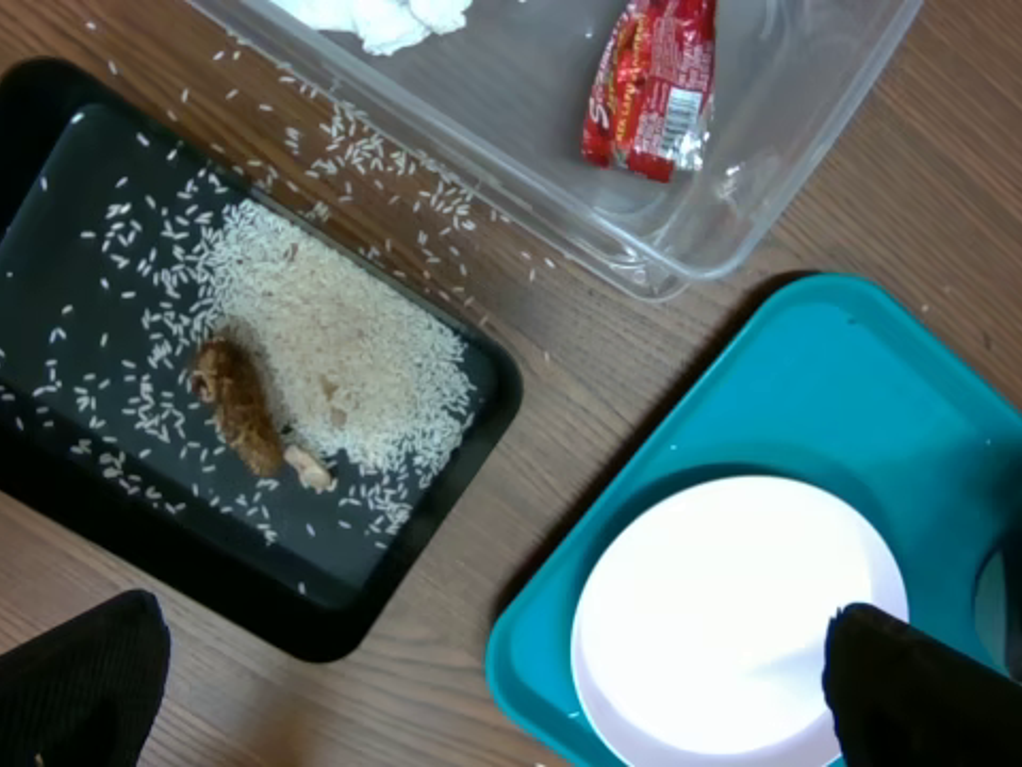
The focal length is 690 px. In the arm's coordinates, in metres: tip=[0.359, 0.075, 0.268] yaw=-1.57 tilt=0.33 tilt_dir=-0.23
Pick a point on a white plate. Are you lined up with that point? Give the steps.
White plate: pixel (722, 582)
Going straight down, the gripper lands at: (460, 381)
Gap right in the image ≈ 0.146 m
Gap up in the image ≈ -0.113 m
Image right, in the arm's axes = (cos(yaw), sin(yaw)) = (cos(-1.57), sin(-1.57)) = (0.001, -1.000)
Image up, in the arm's axes = (-sin(yaw), cos(yaw)) = (1.000, 0.001)
Move = gap right * image right + gap up * image up = 0.146 * (0.001, -1.000) + (-0.113) * (1.000, 0.001) = (-0.113, -0.146) m
New position = tip + move = (0.359, 0.075) + (-0.113, -0.146) = (0.246, -0.071) m
Distance to move = sqrt((-0.113)^2 + (-0.146)^2) = 0.185 m
Lined up (within 0.02 m)? 0.185 >= 0.02, so no
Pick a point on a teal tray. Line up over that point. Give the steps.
Teal tray: pixel (835, 403)
Going straight down, the gripper lands at: (460, 381)
Gap right in the image ≈ 0.205 m
Gap up in the image ≈ -0.012 m
Image right, in the arm's axes = (cos(yaw), sin(yaw)) = (cos(-1.57), sin(-1.57)) = (0.001, -1.000)
Image up, in the arm's axes = (-sin(yaw), cos(yaw)) = (1.000, 0.001)
Move = gap right * image right + gap up * image up = 0.205 * (0.001, -1.000) + (-0.012) * (1.000, 0.001) = (-0.012, -0.205) m
New position = tip + move = (0.359, 0.075) + (-0.012, -0.205) = (0.347, -0.130) m
Distance to move = sqrt((-0.012)^2 + (-0.205)^2) = 0.205 m
Lined up already (within 0.02 m)? 0.205 >= 0.02, so no
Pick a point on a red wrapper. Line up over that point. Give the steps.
Red wrapper: pixel (652, 86)
Going straight down, the gripper lands at: (460, 381)
Gap right in the image ≈ 0.088 m
Gap up in the image ≈ 0.143 m
Image right, in the arm's axes = (cos(yaw), sin(yaw)) = (cos(-1.57), sin(-1.57)) = (0.001, -1.000)
Image up, in the arm's axes = (-sin(yaw), cos(yaw)) = (1.000, 0.001)
Move = gap right * image right + gap up * image up = 0.088 * (0.001, -1.000) + 0.143 * (1.000, 0.001) = (0.143, -0.088) m
New position = tip + move = (0.359, 0.075) + (0.143, -0.088) = (0.502, -0.013) m
Distance to move = sqrt(0.143^2 + (-0.088)^2) = 0.168 m
Lined up already (within 0.02 m)? 0.168 >= 0.02, so no
